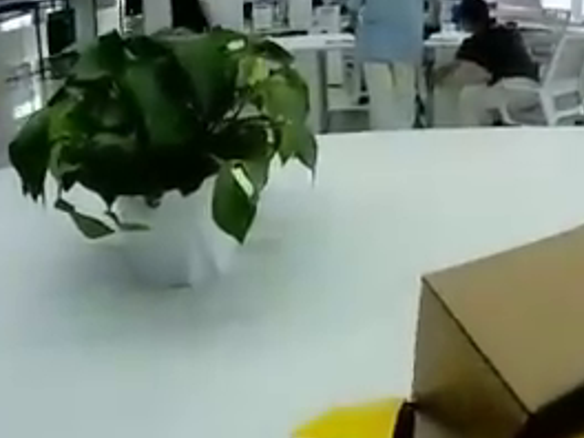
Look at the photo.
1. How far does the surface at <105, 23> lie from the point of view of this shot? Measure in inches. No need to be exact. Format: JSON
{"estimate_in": 198}
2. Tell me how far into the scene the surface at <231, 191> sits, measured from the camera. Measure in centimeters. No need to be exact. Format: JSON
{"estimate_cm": 43}
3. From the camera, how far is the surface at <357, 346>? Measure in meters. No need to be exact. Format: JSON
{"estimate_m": 0.43}
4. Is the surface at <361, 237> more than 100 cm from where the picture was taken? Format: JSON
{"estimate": false}
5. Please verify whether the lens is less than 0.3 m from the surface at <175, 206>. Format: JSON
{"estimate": false}
